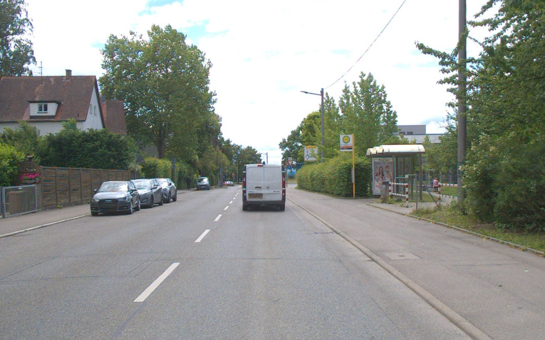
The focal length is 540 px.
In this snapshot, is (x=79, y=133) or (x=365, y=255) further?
(x=79, y=133)

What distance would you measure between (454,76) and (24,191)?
1758 cm

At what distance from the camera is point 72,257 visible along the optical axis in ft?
35.5

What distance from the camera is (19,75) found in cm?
6265

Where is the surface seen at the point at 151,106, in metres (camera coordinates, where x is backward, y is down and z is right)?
(-77.44, -8.66, -17.25)

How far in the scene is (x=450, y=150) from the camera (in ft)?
136

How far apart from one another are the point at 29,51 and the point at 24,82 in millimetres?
8101

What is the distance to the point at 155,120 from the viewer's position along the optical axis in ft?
256

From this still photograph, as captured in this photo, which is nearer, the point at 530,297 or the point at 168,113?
the point at 530,297

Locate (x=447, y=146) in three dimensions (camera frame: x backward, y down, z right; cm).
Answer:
(-3415, -145, 1108)

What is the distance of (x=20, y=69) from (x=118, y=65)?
19.2 m

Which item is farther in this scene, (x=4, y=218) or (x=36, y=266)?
(x=4, y=218)

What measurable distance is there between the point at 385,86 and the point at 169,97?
49.5 meters

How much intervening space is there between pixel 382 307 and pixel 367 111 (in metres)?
30.4

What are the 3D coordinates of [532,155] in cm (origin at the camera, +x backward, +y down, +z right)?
(-1254, -31, 604)

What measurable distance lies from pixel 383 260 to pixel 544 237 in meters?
4.44

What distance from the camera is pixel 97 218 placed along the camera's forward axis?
21812 mm

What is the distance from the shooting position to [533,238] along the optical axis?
448 inches

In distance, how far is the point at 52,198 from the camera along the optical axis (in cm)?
2606

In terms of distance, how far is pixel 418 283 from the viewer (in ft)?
24.3

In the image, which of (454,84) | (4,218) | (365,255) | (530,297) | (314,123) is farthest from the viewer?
(314,123)

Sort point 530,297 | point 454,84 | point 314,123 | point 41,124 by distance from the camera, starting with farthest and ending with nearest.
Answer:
point 314,123
point 41,124
point 454,84
point 530,297

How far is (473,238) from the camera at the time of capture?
12.2 m
